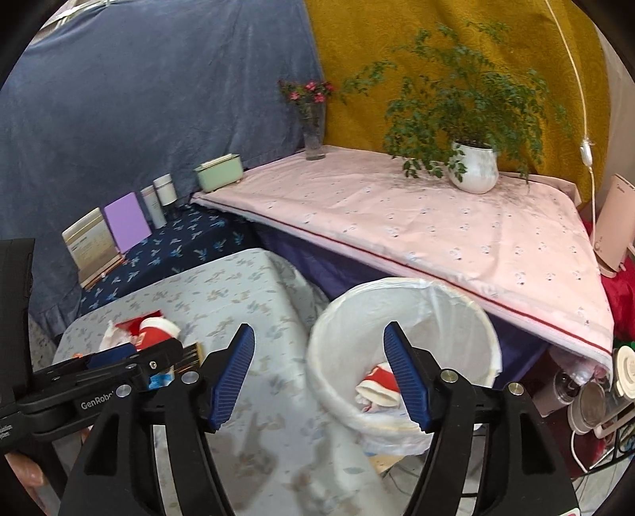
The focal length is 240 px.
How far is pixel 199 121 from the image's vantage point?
84.2 cm

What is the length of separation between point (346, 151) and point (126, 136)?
1.036 m

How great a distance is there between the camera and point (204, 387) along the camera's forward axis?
7.1cm

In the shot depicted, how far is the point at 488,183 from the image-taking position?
531mm

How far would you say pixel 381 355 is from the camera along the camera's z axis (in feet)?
1.524

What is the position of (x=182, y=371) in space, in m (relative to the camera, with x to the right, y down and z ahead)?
(-0.191, 0.145, 0.281)

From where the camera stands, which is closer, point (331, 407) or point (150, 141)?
point (331, 407)

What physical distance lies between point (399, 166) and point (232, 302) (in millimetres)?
758

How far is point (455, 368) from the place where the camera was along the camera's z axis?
1.131 feet

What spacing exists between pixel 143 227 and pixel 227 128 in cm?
57.8

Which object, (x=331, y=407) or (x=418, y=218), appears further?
(x=418, y=218)

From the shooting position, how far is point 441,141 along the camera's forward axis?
1.937 feet

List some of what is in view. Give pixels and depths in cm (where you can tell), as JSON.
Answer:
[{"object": "potted plant", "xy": [474, 167], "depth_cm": 51.8}, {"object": "pink kettle", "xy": [613, 226]}, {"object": "pink-covered table", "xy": [417, 222], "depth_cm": 47.7}, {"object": "flower vase", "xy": [314, 135], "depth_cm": 104.3}, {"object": "red paper cup", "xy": [379, 383], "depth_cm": 42.9}, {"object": "green box", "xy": [218, 173], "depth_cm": 87.6}]

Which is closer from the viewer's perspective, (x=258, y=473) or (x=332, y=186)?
(x=258, y=473)

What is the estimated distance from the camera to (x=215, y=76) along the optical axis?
2.518ft

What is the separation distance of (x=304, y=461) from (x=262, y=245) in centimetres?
84.4

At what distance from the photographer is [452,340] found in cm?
35.2

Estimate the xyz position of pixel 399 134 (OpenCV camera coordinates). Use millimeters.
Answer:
(227, -376, 602)
